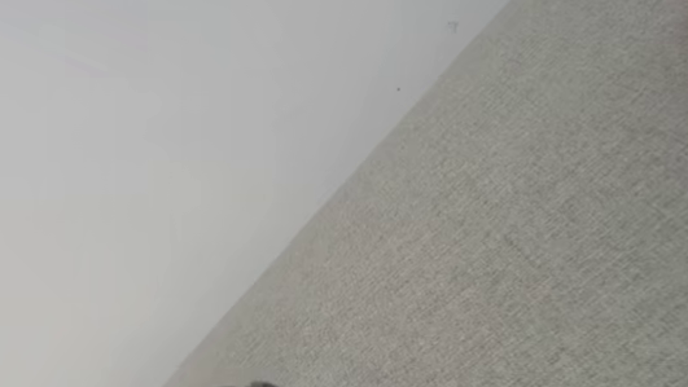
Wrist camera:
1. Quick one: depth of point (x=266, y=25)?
About 49.9 cm.
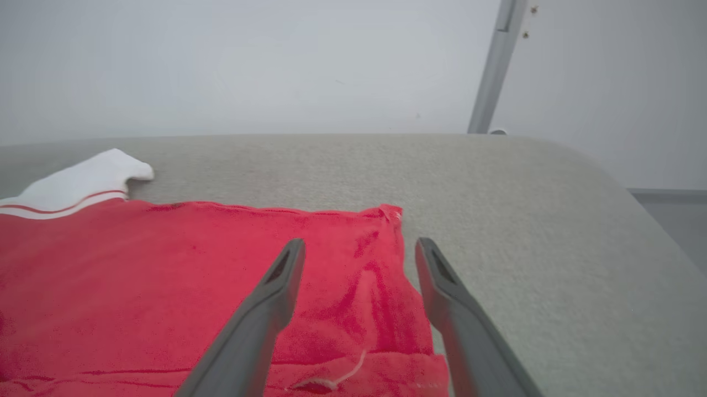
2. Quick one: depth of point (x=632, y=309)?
About 18.7 cm.
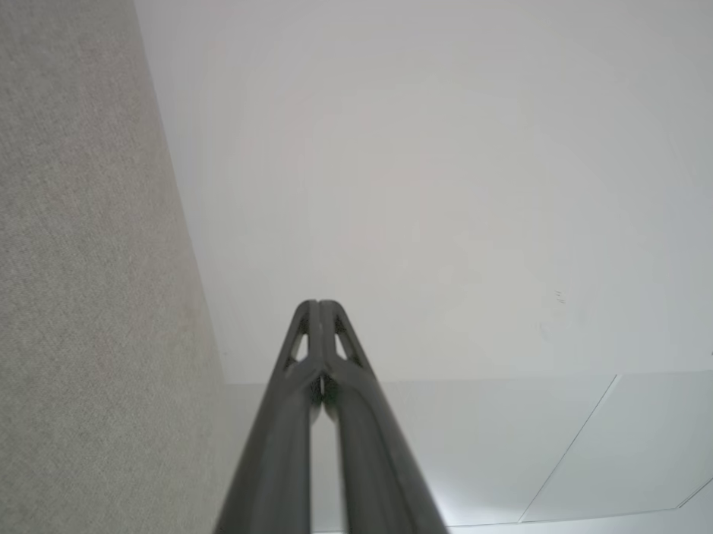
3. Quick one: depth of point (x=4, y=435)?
About 15.7 cm.
